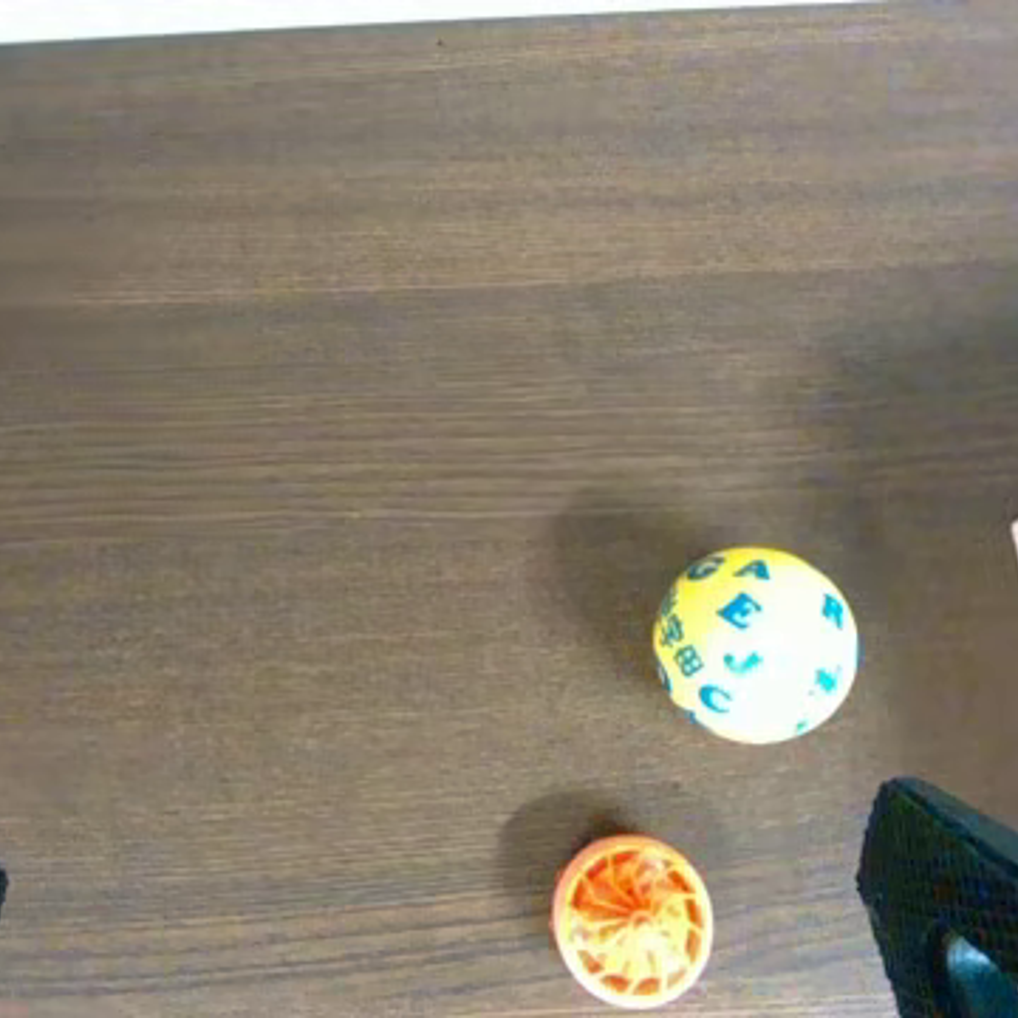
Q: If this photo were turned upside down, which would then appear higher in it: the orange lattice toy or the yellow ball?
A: the orange lattice toy
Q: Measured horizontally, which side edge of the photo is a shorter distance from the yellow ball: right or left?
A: right
